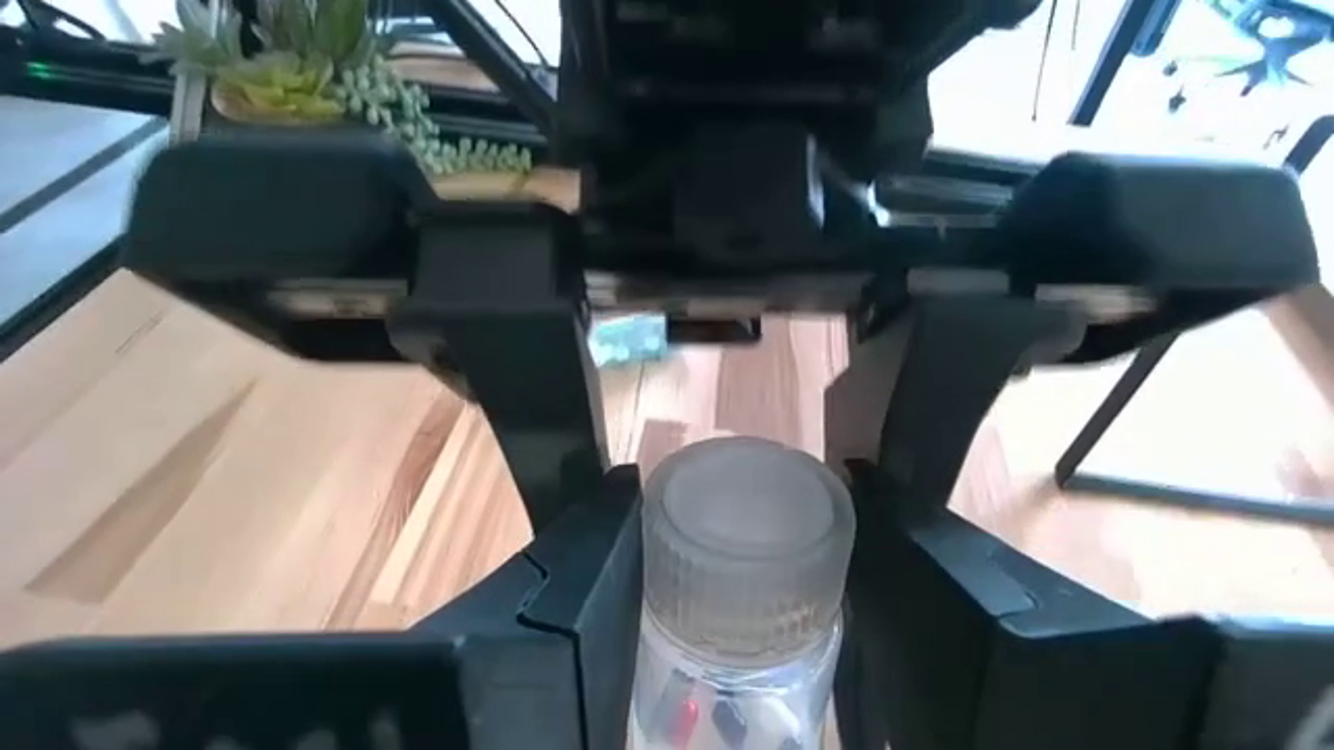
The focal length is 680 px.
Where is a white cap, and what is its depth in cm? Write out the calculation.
Position in the image: (747, 507)
Edge pixels: (749, 438), (749, 663)
Span in pixels = 663 - 438 = 225 px
True span ~ 3.5 cm
Distance from the camera = focal length * true span / span in pixels = 680 * 3.5 / 225 = 10.6 cm
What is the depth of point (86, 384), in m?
0.319
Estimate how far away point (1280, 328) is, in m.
0.407
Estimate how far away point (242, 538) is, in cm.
26.9
